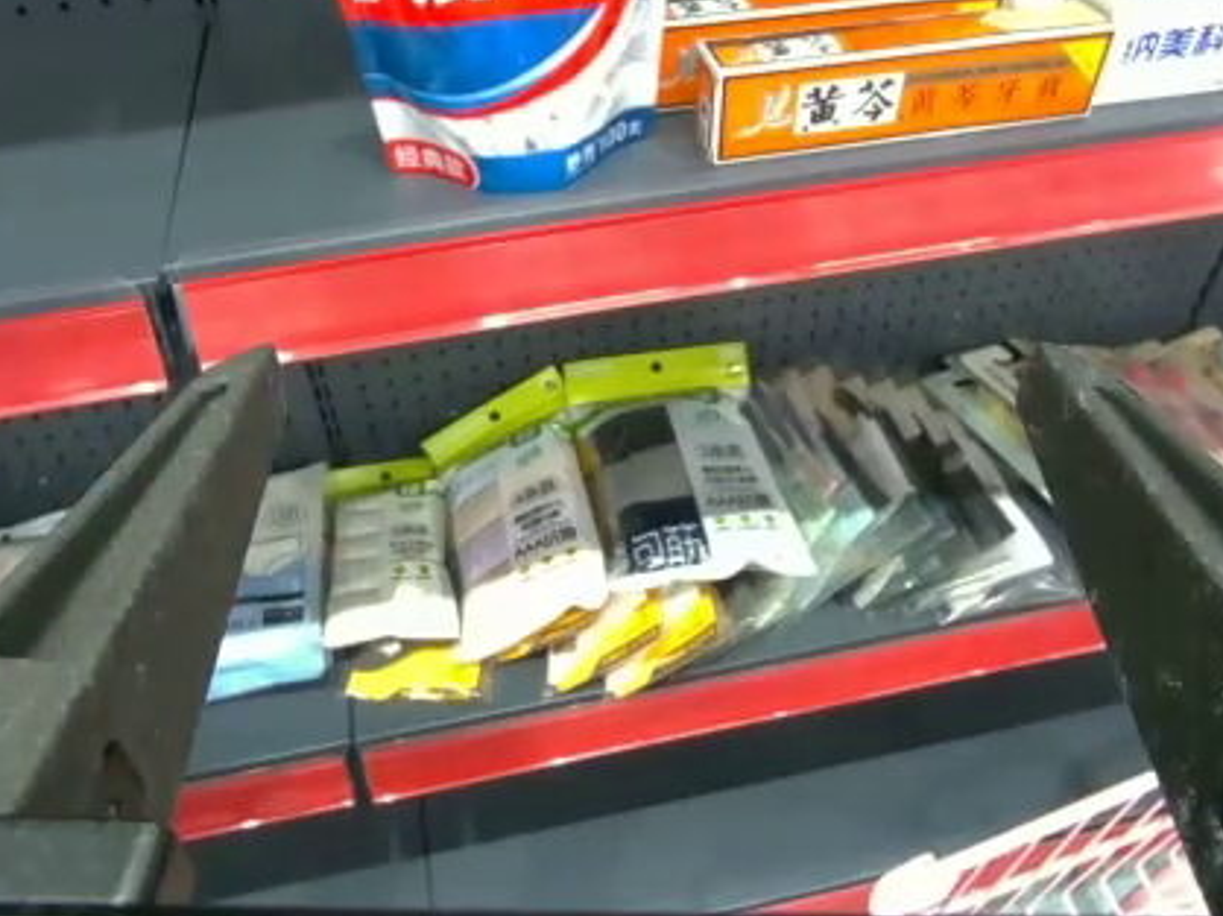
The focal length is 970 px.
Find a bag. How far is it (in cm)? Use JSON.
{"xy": [504, 19], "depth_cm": 38.1}
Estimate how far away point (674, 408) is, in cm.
75.7
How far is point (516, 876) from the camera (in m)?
0.971
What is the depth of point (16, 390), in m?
0.400
